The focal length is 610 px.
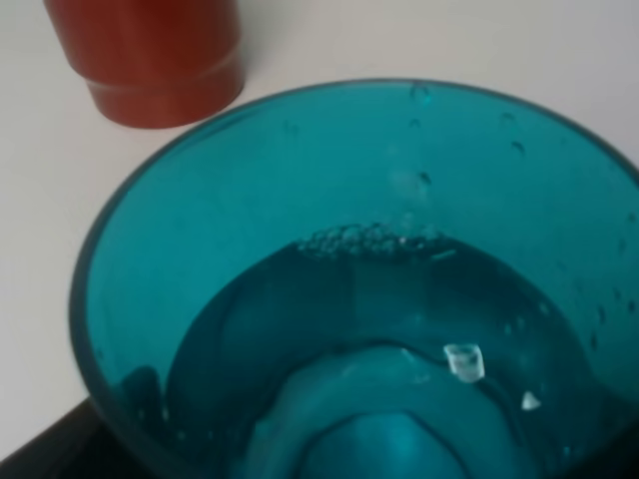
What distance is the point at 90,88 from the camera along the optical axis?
0.823ft

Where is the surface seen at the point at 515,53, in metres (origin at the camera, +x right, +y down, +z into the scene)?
(0.087, -0.081, 0.270)

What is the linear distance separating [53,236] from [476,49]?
0.636 feet

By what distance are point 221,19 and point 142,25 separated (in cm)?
3.2

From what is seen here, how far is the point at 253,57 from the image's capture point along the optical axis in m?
0.288

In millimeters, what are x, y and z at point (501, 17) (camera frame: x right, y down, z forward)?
(88, -105, 295)

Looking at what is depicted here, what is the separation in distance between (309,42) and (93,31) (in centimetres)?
10.9

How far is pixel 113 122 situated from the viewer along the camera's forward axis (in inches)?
10.16

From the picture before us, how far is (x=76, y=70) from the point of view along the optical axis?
0.242 meters

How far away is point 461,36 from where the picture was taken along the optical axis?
286mm

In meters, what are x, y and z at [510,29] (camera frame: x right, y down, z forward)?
(0.090, -0.097, 0.286)

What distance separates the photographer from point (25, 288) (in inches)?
7.55

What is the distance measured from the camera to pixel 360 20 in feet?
1.006

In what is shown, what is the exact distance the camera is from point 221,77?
25.1 cm

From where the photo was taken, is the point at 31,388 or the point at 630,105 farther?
the point at 630,105

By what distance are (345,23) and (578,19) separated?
0.360 ft

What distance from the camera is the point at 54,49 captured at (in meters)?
0.312

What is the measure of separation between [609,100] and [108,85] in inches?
7.68

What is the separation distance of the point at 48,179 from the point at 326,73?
12.4cm

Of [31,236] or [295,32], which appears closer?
[31,236]
